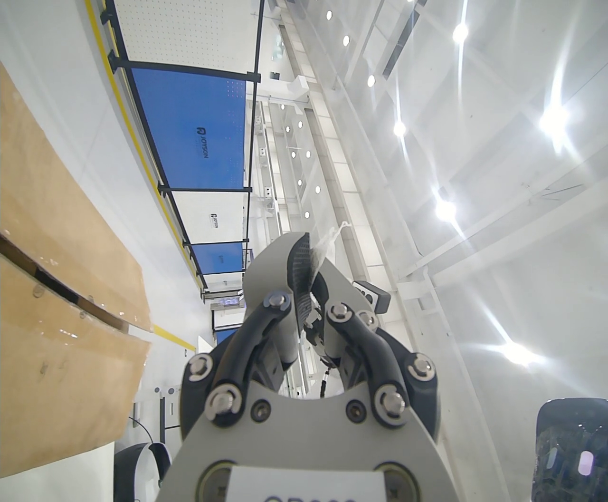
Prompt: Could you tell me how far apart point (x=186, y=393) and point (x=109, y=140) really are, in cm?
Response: 234 cm

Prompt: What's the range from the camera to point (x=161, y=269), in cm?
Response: 273 cm

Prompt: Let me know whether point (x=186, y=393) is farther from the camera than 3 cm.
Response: Yes

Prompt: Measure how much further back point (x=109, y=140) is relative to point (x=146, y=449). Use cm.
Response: 32 cm

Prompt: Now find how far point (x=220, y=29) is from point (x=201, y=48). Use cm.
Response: 21 cm

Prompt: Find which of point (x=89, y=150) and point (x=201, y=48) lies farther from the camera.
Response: Point (x=201, y=48)

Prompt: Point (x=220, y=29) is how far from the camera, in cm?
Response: 159 cm

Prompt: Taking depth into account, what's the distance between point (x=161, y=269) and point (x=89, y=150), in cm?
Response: 166 cm

